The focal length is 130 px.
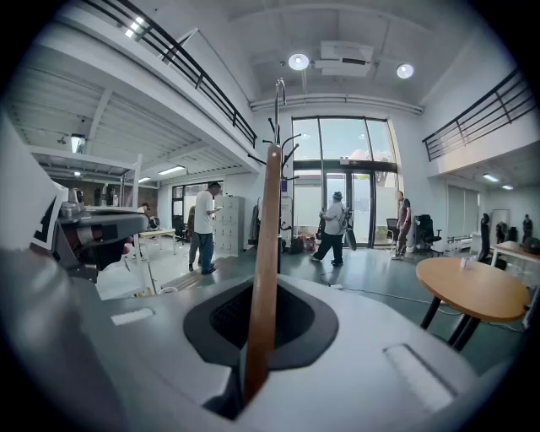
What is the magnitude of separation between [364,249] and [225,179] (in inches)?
197.52

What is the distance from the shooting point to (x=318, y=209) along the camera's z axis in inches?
145.24

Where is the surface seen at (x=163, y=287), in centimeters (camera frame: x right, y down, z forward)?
(-176.8, 124.9, 157.5)

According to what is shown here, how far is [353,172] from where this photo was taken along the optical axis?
3.407m

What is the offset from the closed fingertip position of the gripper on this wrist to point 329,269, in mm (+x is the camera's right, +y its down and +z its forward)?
(1214, 1099, 2199)

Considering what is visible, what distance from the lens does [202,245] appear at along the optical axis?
2.173 m

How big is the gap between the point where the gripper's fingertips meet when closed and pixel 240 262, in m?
2.986

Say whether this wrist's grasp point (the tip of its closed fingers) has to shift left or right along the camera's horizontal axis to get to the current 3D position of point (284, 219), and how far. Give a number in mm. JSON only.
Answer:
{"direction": "right", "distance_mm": 451}

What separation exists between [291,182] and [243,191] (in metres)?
1.539

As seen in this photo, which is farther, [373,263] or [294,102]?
[294,102]

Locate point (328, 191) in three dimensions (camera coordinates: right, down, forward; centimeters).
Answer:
(179.0, -64.6, 363.4)

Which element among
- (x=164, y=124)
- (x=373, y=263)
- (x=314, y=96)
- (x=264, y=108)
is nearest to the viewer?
(x=164, y=124)

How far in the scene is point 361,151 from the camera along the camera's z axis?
325.7 cm

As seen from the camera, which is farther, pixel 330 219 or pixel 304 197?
pixel 304 197

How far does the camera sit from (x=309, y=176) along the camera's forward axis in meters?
3.744

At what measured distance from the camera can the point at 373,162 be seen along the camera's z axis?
3150 millimetres

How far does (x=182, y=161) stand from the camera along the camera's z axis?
327.1 cm

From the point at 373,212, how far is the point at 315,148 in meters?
2.676

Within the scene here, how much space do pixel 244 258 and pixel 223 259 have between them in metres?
0.531

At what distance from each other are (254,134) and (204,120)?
2.505m

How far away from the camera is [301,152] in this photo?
148.64 inches

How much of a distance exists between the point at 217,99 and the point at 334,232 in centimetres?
370.1

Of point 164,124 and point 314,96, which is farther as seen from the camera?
point 314,96

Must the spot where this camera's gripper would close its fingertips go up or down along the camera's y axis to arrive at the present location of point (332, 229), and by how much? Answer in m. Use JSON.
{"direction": "down", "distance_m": 0.313}

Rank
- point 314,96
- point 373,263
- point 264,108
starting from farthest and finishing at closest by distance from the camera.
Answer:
point 264,108, point 314,96, point 373,263

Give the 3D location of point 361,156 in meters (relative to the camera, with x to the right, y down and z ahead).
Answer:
(2.849, -1.732, 3.265)

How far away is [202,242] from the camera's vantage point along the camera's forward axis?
2168 mm
